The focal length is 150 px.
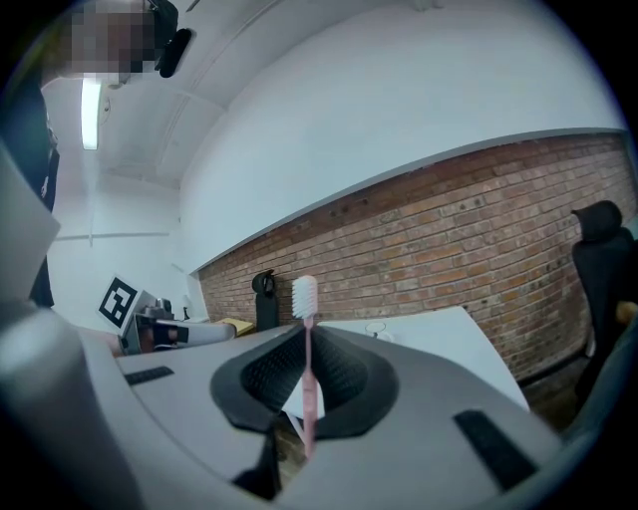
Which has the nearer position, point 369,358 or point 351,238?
point 369,358

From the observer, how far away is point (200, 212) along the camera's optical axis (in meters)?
1.43

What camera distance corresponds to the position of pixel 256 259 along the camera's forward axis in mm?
1188

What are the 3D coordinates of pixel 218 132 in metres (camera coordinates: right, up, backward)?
(-1.089, 1.349, -1.232)

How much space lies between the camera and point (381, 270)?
0.73 metres

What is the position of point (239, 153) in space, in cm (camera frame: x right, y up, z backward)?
(-63.0, 82.2, -102.6)

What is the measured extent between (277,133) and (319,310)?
1.19 metres

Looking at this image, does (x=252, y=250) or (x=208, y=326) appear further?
(x=252, y=250)

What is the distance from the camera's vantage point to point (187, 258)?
1.76 metres

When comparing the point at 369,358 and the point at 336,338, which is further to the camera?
the point at 336,338

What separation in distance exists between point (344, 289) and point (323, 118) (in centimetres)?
97.6

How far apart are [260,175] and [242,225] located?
0.38m

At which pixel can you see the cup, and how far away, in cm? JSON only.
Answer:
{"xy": [375, 326], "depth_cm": 51.6}

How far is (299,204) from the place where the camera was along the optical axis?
0.78 meters

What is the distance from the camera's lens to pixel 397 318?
0.68 metres

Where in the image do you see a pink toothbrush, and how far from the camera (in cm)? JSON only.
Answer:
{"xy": [307, 379], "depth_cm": 9.5}

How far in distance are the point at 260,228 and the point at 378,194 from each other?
0.72 meters

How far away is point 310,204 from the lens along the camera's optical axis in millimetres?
745

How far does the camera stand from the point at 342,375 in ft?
0.23
